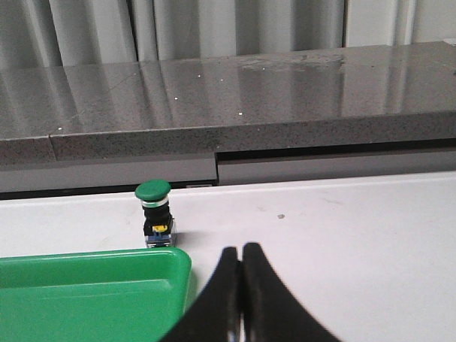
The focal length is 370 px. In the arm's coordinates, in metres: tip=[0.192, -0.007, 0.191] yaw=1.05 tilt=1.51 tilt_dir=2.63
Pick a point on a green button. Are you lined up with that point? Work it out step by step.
Green button: pixel (152, 191)
Where the gripper would land if it went straight down: below the image
Error right in the image: about -0.105 m
Error up in the image: about 0.260 m
Image right, in the arm's axes = (cos(yaw), sin(yaw)) = (cos(1.05), sin(1.05)) = (0.498, 0.867)
Image up, in the arm's axes = (-sin(yaw), cos(yaw)) = (-0.867, 0.498)
Move = error right * image right + error up * image up = -0.105 * (0.498, 0.867) + 0.260 * (-0.867, 0.498) = (-0.278, 0.038) m
New position = tip + move = (0.192, -0.007) + (-0.278, 0.038) = (-0.086, 0.031) m
Length of the move = sqrt((-0.278)^2 + 0.038^2) = 0.281 m
Lined up (within 0.02 m)? 0.281 >= 0.02, so no
